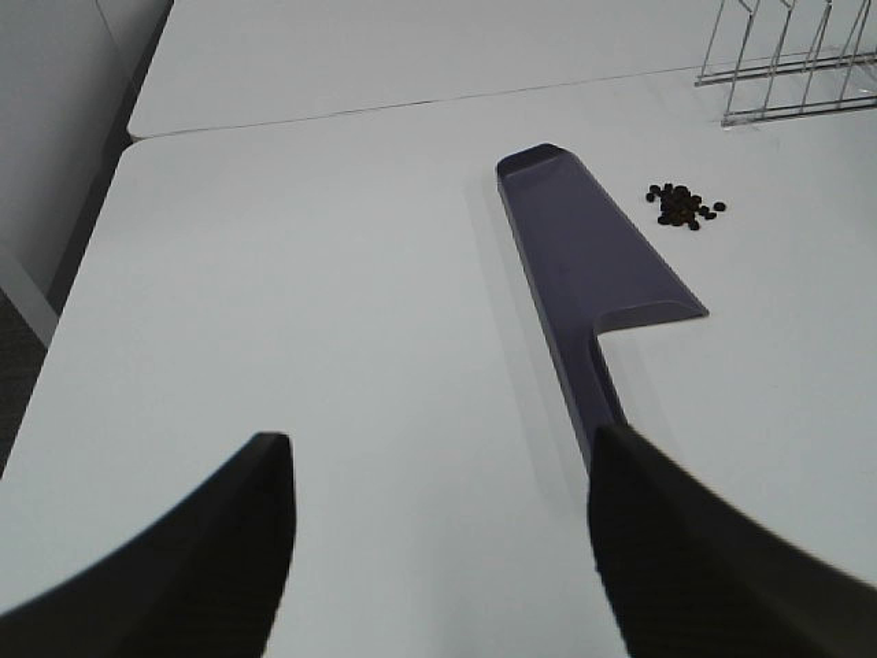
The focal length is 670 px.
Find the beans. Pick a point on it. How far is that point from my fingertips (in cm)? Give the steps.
Where the fingertips would meet: at (435, 477), depth ≈ 12.1 cm
Beans: at (683, 206), depth ≈ 56.5 cm
Ahead = object depth - fingertip depth = 56.5 - 12.1 = 44.4 cm
Right of the fingertips ≈ 20.5 cm
Down from the fingertips ≈ -10.9 cm
Distance = sqrt(ahead^2 + right^2 + down^2) = sqrt(44.4^2 + 20.5^2 + (-10.9)^2) = 50.1 cm
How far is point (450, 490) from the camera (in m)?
0.401
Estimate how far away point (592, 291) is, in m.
0.507
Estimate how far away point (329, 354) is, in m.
0.482
